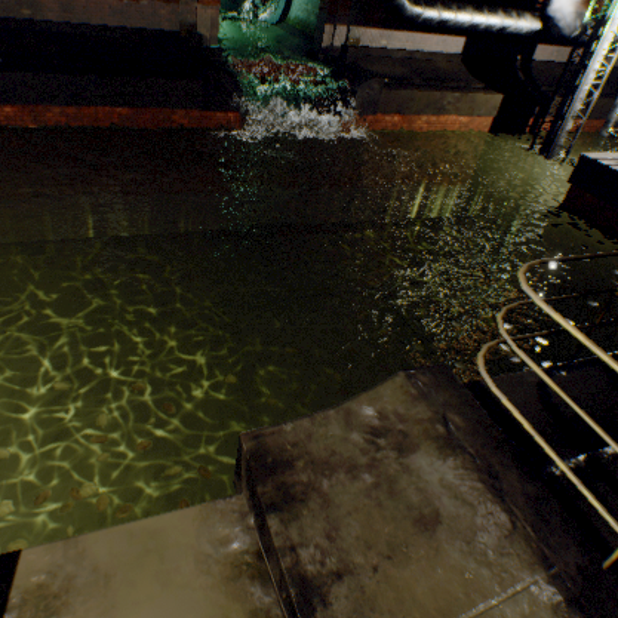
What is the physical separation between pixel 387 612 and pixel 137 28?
1315 centimetres

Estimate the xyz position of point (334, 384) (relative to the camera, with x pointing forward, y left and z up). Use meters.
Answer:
(11.33, -0.54, -1.66)

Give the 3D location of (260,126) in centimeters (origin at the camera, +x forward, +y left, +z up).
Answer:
(1222, 133, 496)

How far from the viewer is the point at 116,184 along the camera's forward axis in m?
11.5

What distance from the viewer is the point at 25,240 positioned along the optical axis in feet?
38.1

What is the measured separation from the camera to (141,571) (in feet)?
10.1

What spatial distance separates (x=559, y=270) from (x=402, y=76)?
720 cm

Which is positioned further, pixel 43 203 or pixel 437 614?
pixel 43 203

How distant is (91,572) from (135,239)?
10.7 m

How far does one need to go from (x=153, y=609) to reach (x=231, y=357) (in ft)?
27.3

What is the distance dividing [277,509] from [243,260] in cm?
1085

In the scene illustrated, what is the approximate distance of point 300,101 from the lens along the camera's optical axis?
12.2 meters

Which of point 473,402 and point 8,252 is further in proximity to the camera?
point 8,252

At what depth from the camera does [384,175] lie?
14.6 m

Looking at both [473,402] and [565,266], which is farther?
[565,266]

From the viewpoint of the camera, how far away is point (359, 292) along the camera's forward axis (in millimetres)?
13996

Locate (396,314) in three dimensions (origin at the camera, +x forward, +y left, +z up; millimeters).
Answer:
(13479, -2379, -65)

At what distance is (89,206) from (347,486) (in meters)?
10.9

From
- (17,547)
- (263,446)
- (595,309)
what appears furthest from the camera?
(595,309)

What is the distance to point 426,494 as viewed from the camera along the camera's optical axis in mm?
3250

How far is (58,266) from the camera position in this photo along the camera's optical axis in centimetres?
1174

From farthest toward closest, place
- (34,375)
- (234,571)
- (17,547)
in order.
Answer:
(34,375) → (17,547) → (234,571)

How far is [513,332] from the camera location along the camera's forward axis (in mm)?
12598
